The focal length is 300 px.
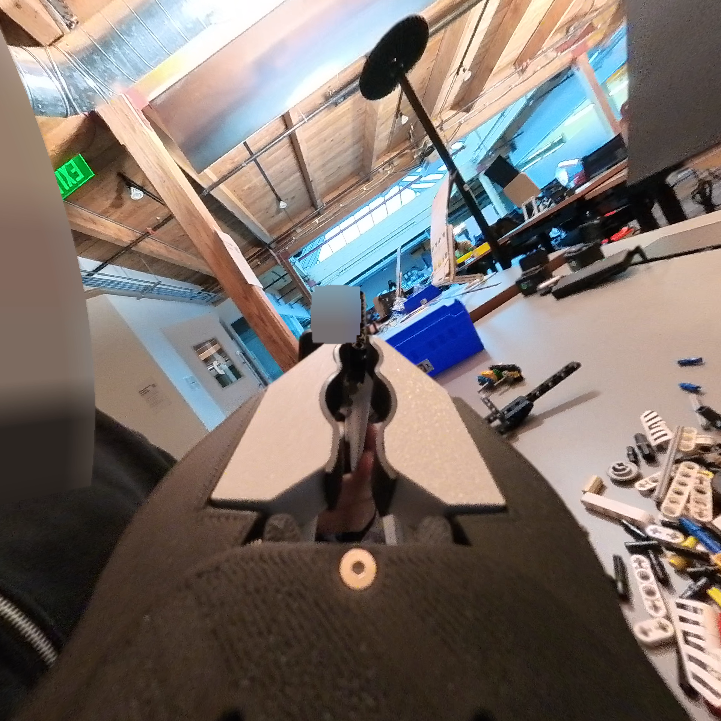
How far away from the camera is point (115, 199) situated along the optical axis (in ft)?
10.89

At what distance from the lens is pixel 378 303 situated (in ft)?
10.57

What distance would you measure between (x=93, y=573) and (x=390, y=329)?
1.68m

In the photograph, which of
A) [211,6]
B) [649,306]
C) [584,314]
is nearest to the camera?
[649,306]

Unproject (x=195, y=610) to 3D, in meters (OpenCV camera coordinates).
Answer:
(-0.025, 0.037, 0.045)

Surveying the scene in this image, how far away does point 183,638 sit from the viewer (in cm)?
4.3

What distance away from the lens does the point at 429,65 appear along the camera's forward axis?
4512mm

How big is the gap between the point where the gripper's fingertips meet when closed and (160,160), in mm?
2496

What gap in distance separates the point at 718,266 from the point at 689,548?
1.420 feet

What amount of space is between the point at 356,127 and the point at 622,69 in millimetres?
4489

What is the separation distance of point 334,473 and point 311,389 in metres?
0.03

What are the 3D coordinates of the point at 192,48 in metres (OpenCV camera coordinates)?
(-1.050, -1.944, 1.886)

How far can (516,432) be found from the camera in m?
0.33

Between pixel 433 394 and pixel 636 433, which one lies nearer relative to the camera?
pixel 433 394

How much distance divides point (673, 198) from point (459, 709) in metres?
2.91

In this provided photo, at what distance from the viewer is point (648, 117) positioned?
0.39 meters

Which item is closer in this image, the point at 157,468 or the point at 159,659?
the point at 159,659

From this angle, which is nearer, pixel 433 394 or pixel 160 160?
pixel 433 394

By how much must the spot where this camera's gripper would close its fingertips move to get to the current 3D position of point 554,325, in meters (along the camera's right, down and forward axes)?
(0.339, -0.046, 0.375)

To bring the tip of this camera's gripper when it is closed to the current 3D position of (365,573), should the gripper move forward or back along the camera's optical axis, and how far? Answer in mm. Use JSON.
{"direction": "back", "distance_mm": 101}

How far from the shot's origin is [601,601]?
0.05 m

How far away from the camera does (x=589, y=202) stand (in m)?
2.14

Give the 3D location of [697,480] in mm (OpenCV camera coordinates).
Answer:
(196, 70, 176)

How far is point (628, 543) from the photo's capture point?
0.574ft

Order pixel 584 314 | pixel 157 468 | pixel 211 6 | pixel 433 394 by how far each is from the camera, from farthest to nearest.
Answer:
pixel 211 6
pixel 584 314
pixel 157 468
pixel 433 394

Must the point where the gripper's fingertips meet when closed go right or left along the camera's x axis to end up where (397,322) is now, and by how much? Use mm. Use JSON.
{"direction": "right", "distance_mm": 242}

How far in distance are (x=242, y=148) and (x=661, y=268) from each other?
450.3 cm
